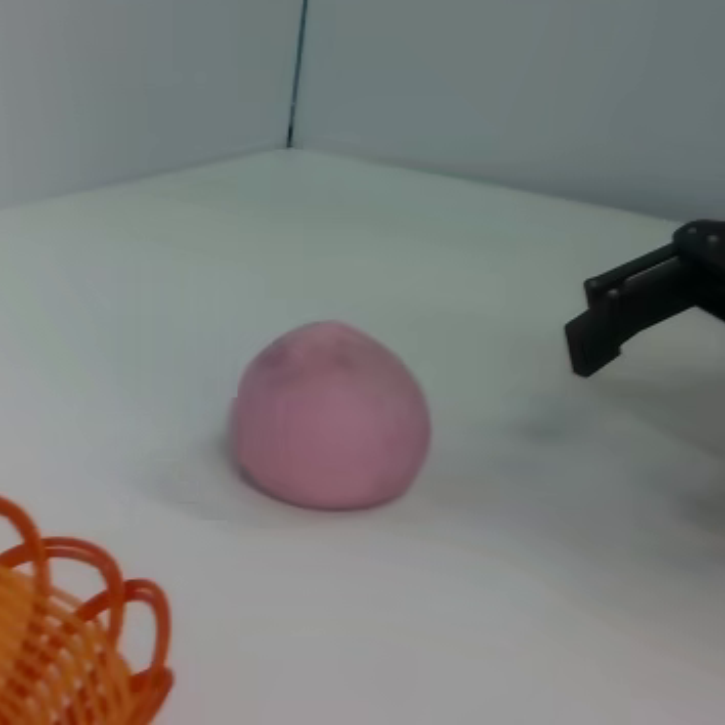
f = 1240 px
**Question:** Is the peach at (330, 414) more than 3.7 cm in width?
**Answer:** yes

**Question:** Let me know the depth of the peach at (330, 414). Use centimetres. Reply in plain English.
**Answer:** Along the camera's viewing axis, the peach at (330, 414) is 36.1 cm out.

